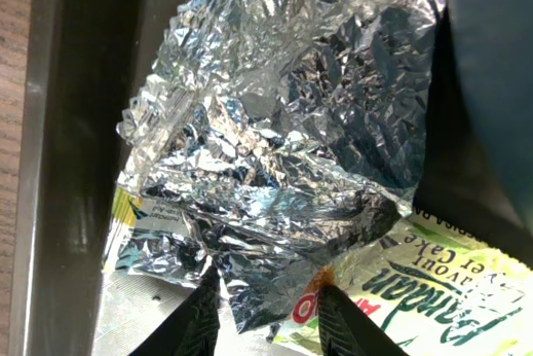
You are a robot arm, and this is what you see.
How far off is the yellow-green snack wrapper at [446, 298] from the fingertips in each gripper direction?
1. right 5.3 centimetres, up 0.2 centimetres, forward 0.0 centimetres
2. left 5.3 centimetres, up 0.2 centimetres, forward 0.0 centimetres
1. right 5.3 centimetres, up 0.2 centimetres, forward 0.0 centimetres
If I wanted my jaws lined up with the crumpled silvery foil scrap at [281, 154], how far would I slide sideways?
right 0.4 centimetres
Up or down relative to the camera picture to get the arm pointing at the crumpled silvery foil scrap at [281, 154]?
1. up
2. down
1. up
